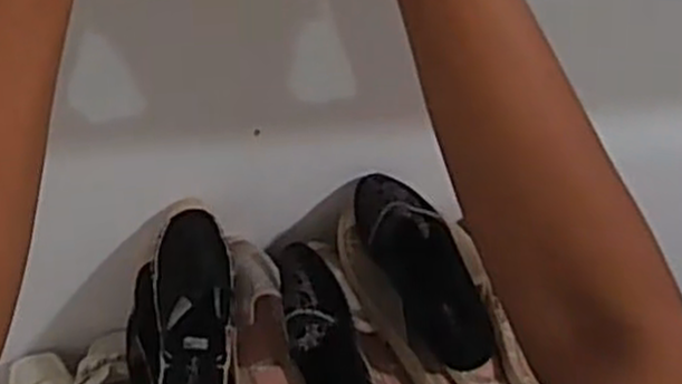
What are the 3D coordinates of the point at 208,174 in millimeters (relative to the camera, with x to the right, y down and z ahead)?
(-152, -20, 974)

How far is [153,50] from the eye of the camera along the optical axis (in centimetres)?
87.1

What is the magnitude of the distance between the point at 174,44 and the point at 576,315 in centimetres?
57.5

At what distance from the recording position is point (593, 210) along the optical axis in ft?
1.37

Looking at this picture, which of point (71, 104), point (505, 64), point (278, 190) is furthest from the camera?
point (278, 190)

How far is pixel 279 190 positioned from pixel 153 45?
0.23 m

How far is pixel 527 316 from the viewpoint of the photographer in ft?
1.40

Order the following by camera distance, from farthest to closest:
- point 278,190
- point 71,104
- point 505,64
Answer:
1. point 278,190
2. point 71,104
3. point 505,64

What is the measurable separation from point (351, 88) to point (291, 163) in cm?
11.7

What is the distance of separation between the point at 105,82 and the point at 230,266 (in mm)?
243

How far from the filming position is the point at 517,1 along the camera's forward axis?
425 millimetres

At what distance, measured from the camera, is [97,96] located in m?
0.89

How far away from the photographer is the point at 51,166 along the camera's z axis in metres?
0.90

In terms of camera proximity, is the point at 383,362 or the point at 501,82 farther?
the point at 383,362

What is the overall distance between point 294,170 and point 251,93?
0.351 feet

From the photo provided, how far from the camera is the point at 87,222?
0.95 m

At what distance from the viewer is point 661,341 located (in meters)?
0.39

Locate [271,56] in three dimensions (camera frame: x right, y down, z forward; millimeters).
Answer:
(-73, -140, 894)

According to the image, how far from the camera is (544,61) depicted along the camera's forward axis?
0.43 meters

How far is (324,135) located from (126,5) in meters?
0.25

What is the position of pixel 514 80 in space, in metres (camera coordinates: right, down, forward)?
(0.078, -0.052, 0.422)

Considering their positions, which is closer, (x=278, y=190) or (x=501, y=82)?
(x=501, y=82)
